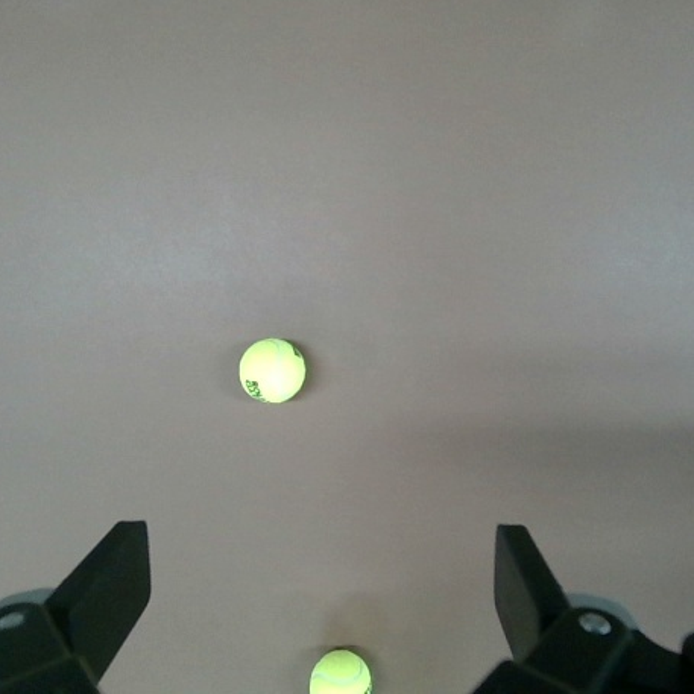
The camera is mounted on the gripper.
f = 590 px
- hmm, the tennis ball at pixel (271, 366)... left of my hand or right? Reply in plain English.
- Left.
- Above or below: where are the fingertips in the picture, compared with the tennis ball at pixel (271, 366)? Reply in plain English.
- The fingertips appear below the tennis ball at pixel (271, 366) in the picture.
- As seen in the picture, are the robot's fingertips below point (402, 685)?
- No.
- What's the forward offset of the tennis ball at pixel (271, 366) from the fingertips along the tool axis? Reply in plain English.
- Around 42.9cm forward.
